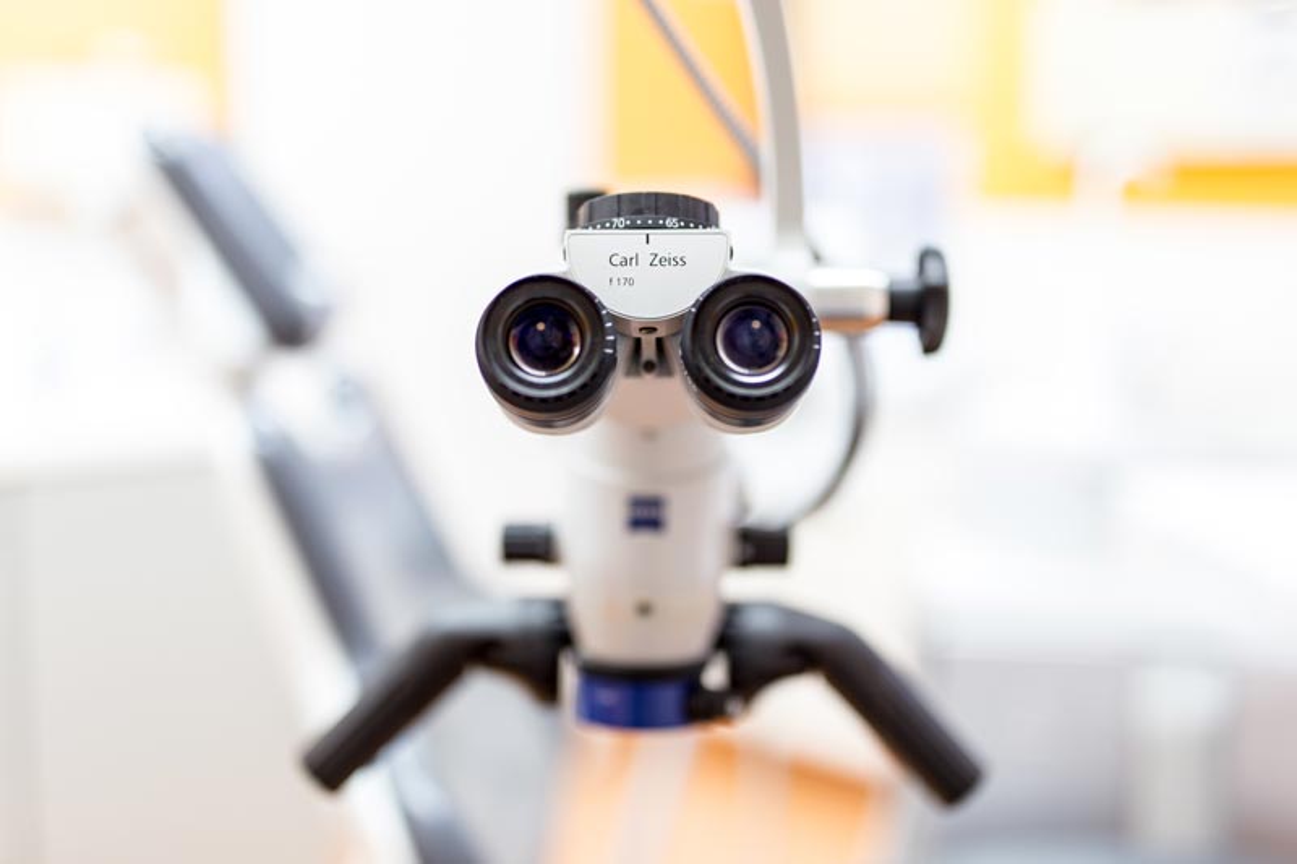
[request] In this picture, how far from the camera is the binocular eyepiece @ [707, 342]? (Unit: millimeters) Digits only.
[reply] 589
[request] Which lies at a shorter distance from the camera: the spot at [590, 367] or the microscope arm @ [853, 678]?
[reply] spot at [590, 367]
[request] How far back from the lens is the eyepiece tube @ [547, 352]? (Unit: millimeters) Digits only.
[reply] 599
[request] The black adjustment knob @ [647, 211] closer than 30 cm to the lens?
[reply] no
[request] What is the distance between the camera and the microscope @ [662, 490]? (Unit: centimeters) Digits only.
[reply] 71.9
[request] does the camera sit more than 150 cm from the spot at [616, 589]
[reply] no
